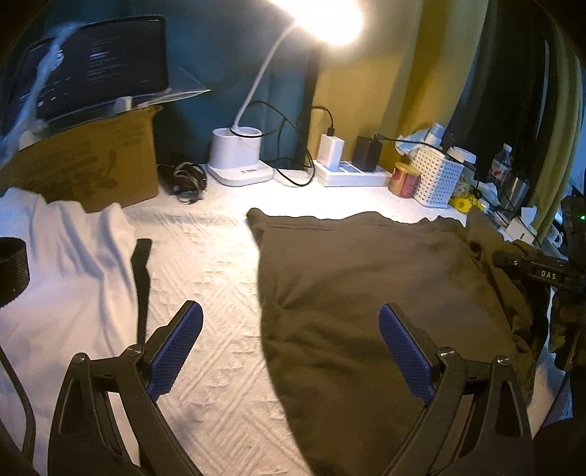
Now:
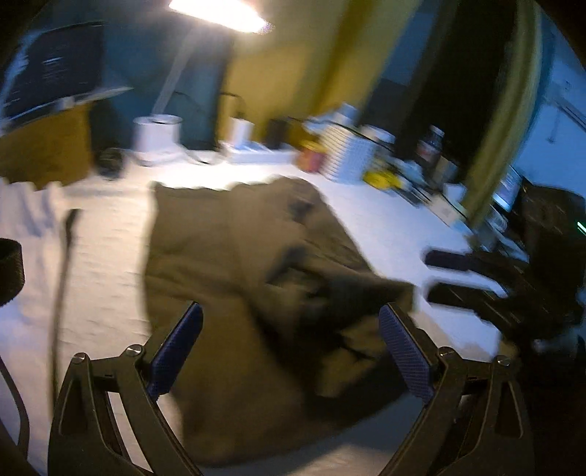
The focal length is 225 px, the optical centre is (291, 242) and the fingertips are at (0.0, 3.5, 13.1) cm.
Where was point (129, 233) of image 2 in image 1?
[224, 276]
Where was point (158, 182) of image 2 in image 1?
[257, 209]
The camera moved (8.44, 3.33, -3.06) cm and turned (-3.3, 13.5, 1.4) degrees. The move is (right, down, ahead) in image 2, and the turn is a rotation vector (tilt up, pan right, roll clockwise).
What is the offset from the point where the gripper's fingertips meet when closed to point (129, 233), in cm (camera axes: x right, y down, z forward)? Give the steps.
In image 1: (224, 276)
Lens distortion: too large to triangulate
Estimated depth ≈ 21.2 cm
Right of the camera ≈ -18.8 cm
Down from the camera ≈ -1.0 cm
From the fingertips = (right, down, depth) - fingertips = (-18.8, -1.0, 21.2) - (0.0, 3.5, 13.1) = (-18.8, -4.5, 8.1) cm
Is that point where the fingertips would close? no
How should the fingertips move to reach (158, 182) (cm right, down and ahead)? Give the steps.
In image 1: (257, 209)
Lens distortion: too large to triangulate
Estimated depth ≈ 27.5 cm
Right of the camera ≈ -19.2 cm
Down from the camera ≈ -8.5 cm
From the fingertips = (right, down, depth) - fingertips = (-19.2, -8.5, 27.5) - (0.0, 3.5, 13.1) = (-19.2, -12.0, 14.4) cm
Is that point where the fingertips would close? no
